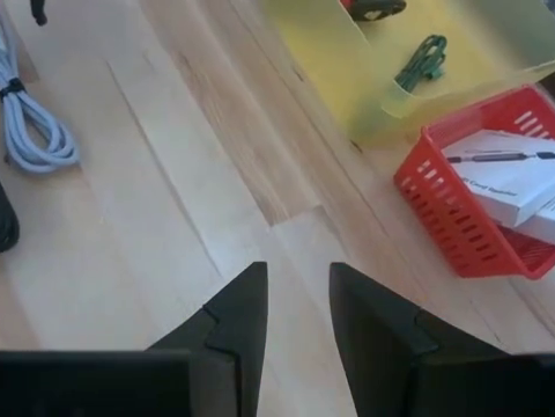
What's the z-distance of the point at (404, 395) from the camera, in inches? Reply in plain English.
Looks like 2.5 in.

What's the z-distance of the point at (306, 268) from the camera, in inches? Reply in plain English.
Looks like 9.4 in.

What's the z-distance of the point at (421, 39) from the camera, in inches? Reply in plain English.
Looks like 15.6 in.

What's the z-distance of the point at (46, 121) from the camera, in inches? Reply in plain English.
Looks like 8.1 in.

What's the z-distance of the point at (37, 124) from the camera, in inches? Reply in plain English.
Looks like 8.3 in.

What's the z-distance of the point at (172, 283) from the camera, in inches? Reply in plain English.
Looks like 8.1 in.

So how far away from us is the point at (283, 290) in this picture, in inches? Reply in plain English.
The point at (283, 290) sits about 8.9 in away.

What is the direct line distance between the point at (46, 121) and the point at (421, 39), in inches? Reply in plain English.
Somewhere around 14.2 in.

